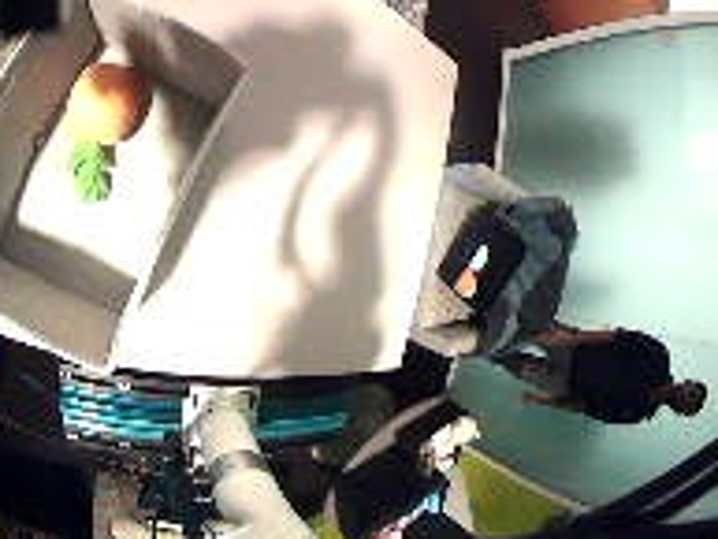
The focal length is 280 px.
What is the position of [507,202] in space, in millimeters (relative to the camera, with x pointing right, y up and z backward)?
(802, 336, -1361)

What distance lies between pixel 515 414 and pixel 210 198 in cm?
245.6

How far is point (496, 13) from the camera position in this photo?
6.908 ft

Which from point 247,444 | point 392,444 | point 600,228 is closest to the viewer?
point 247,444

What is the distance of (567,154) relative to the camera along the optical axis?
1.753m

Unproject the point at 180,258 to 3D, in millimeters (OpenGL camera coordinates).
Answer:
(-255, 9, -356)

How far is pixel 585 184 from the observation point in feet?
5.401

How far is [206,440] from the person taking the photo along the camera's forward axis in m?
0.393

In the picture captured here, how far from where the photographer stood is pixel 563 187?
70.38 inches

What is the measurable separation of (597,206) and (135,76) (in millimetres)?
2415

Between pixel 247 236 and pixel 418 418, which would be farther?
pixel 418 418

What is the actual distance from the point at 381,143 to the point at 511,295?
3.766 feet

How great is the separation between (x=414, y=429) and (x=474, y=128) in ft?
7.041

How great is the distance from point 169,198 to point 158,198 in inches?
0.61

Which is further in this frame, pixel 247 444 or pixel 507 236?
pixel 507 236

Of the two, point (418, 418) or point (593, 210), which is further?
point (593, 210)

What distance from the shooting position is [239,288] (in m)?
0.416

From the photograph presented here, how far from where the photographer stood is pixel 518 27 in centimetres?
243.2

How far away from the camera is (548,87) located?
1820 millimetres

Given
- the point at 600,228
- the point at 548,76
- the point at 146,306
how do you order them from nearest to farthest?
the point at 146,306
the point at 600,228
the point at 548,76

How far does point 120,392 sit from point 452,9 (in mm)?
3045

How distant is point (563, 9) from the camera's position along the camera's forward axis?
94.56 inches

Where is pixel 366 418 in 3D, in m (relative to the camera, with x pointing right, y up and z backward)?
(0.054, -0.981, -1.748)
